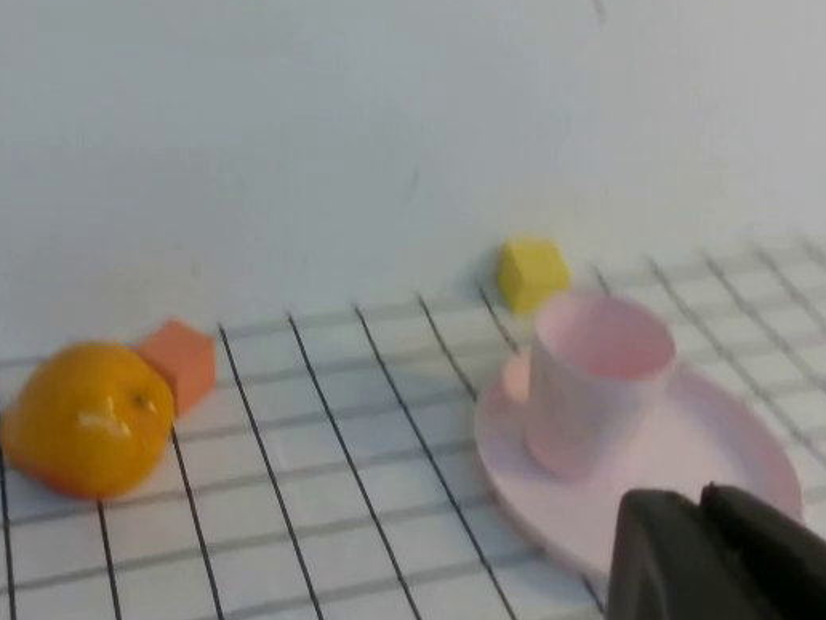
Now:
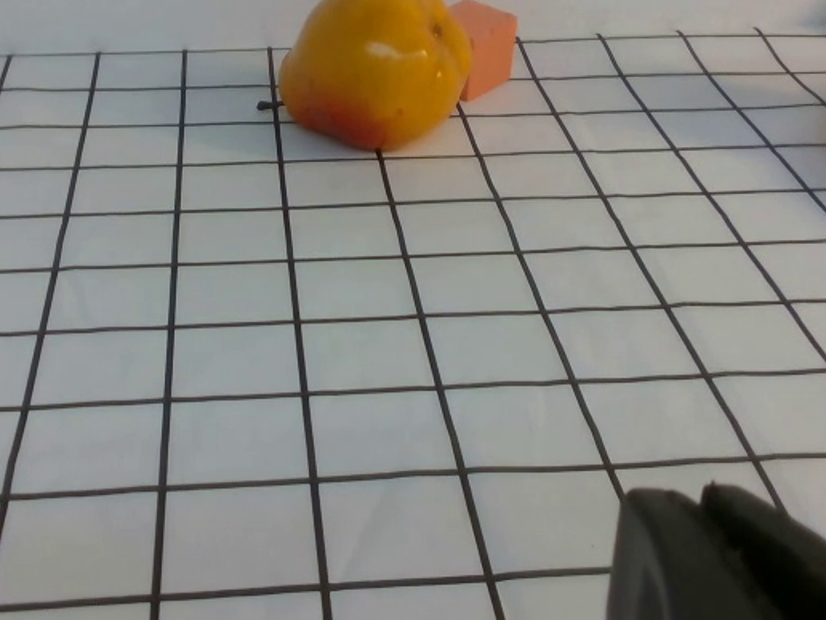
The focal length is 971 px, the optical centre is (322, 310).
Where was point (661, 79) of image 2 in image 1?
[343, 372]
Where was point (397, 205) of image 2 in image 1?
[115, 572]
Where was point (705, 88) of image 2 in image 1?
[378, 380]
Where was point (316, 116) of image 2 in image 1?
[37, 475]
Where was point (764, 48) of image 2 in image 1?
[427, 324]
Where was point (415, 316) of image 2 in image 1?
out of view
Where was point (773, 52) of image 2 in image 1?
[434, 328]
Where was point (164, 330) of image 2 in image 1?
out of view
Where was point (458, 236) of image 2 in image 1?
[169, 603]
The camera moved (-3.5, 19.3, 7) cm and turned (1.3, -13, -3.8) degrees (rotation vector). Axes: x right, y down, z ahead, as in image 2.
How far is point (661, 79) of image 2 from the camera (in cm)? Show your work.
Same point in image 1: (343, 372)
Lens distortion: small
Without the rotation = (343, 372) rotated by (-1.3, 13, 3.8) degrees = (563, 405)
Disparity in y = 405 - 79 = 326 px
Pixels from centre = 405 - 310 = 95 px
Depth = (focal length * move down - pixels from centre * move ahead) / disparity = (971 * 19.3 - 95 * 7) / 326 = (18740.3 - 665) / 326 = 18075.3 / 326 = 55.4 cm
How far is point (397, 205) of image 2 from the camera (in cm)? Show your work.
Same point in image 1: (115, 572)
Lens distortion: small
Without the rotation = (115, 572) rotated by (-1.3, 13, 3.8) degrees = (320, 582)
Disparity in y = 582 - 205 = 377 px
Pixels from centre = 582 - 310 = 272 px
Depth = (focal length * move down - pixels from centre * move ahead) / disparity = (971 * 19.3 - 272 * 7) / 377 = (18740.3 - 1904) / 377 = 16836.3 / 377 = 44.7 cm
